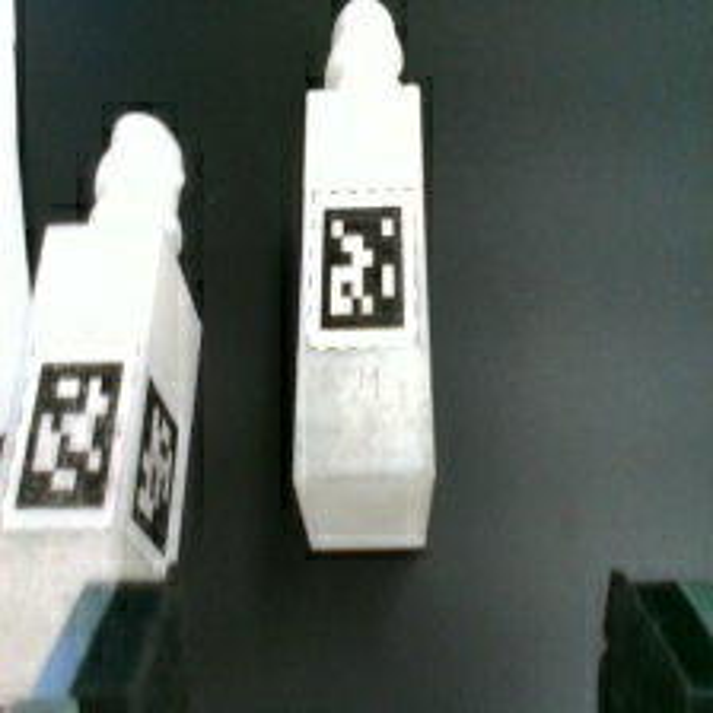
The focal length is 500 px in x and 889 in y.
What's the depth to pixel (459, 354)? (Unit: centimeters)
15.1
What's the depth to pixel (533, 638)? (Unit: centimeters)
12.9
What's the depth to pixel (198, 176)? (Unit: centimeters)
17.4
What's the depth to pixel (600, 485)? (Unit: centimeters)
13.9
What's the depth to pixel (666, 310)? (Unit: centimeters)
15.3
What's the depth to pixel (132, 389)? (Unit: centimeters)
11.5
